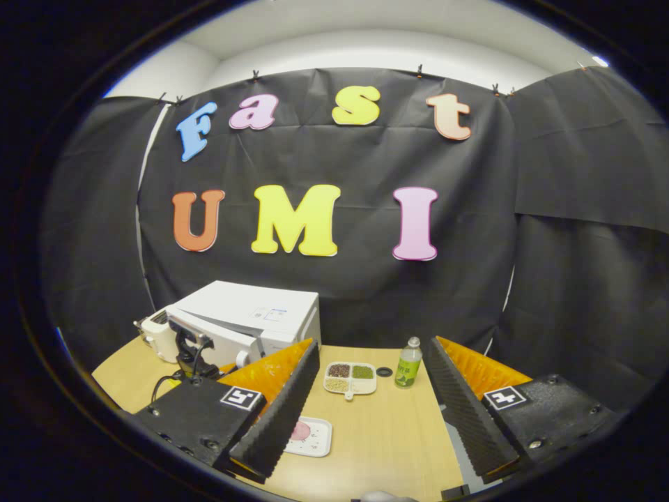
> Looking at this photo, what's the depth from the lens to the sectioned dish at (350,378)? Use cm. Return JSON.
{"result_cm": 58}
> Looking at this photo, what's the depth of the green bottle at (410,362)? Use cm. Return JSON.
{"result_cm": 49}
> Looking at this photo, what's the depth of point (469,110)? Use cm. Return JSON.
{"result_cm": 65}
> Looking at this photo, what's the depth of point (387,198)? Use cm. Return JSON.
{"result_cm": 79}
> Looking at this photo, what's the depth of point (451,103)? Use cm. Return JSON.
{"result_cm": 66}
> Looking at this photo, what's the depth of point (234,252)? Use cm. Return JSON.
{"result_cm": 91}
